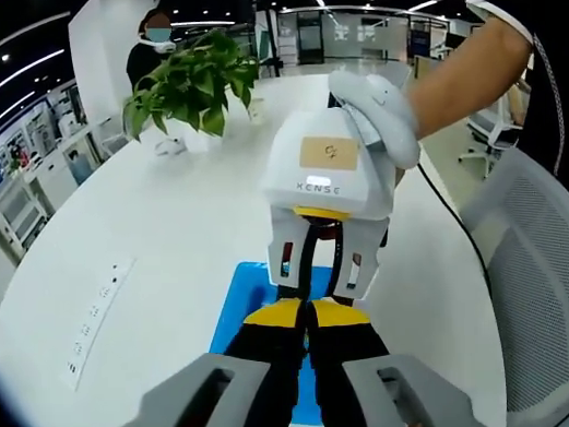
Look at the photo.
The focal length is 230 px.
**Which has the larger distance to the camera, the surface at [365, 198] or the surface at [367, 8]? Reply in plain English.**
The surface at [367, 8], by depth.

**Which has the larger distance to the camera, the surface at [458, 175] or the surface at [436, 54]? Reply in plain English.**
The surface at [436, 54], by depth.

**Which has the larger distance to the camera, the surface at [280, 16] or the surface at [249, 236]? Reply in plain English.**
The surface at [280, 16], by depth.

**depth from camera for the surface at [343, 8]
In m, please. Reply in plain English.**
The camera is 4.10 metres from the surface at [343, 8].

